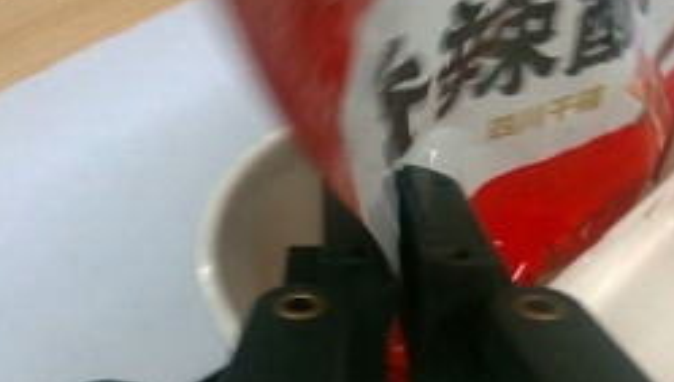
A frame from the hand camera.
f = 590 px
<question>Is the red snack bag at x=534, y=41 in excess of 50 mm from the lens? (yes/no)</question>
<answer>Yes</answer>
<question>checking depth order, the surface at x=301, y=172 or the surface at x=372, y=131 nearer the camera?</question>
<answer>The surface at x=372, y=131</answer>
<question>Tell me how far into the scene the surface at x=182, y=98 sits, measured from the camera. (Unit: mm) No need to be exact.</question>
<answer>238 mm</answer>
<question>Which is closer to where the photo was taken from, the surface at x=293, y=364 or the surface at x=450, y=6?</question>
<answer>The surface at x=293, y=364</answer>
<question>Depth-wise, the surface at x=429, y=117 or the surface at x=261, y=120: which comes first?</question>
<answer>The surface at x=429, y=117</answer>
